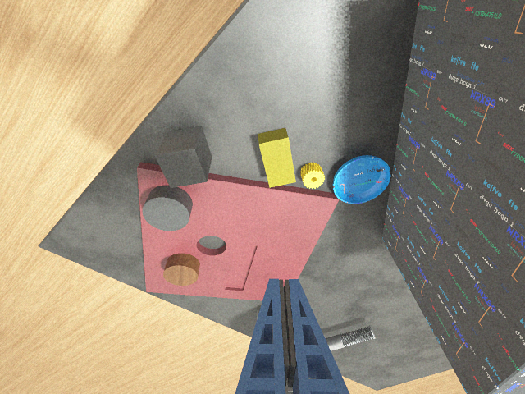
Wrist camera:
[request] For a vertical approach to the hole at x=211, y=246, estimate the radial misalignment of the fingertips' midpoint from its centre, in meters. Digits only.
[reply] 0.134
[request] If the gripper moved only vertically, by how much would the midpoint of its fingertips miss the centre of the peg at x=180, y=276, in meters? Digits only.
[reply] 0.177
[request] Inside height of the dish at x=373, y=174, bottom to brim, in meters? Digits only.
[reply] 0.008
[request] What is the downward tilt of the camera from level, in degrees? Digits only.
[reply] 51
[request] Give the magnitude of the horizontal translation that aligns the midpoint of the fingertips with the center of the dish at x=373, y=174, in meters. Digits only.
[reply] 0.098
